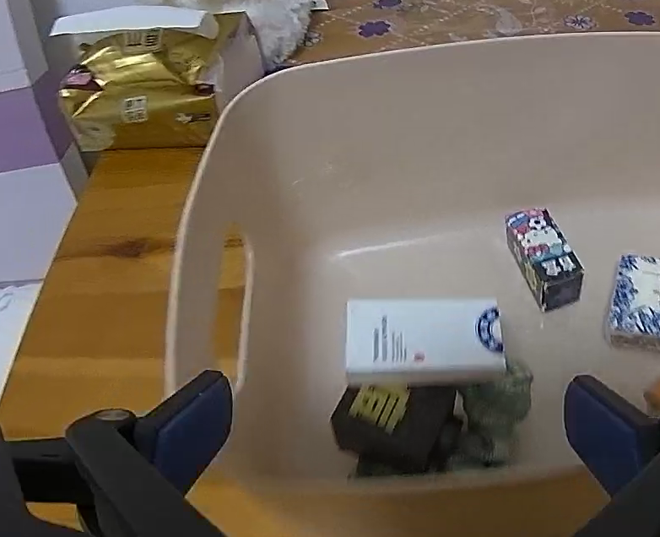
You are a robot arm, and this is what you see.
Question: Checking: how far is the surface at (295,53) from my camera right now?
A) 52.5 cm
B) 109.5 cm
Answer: A

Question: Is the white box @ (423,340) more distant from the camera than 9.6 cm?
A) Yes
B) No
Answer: A

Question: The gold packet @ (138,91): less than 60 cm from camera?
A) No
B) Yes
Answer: B

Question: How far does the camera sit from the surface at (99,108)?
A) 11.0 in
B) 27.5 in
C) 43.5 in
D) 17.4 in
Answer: D

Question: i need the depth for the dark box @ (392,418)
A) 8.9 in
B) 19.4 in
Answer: A

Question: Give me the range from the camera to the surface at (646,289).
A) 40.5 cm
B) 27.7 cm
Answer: B

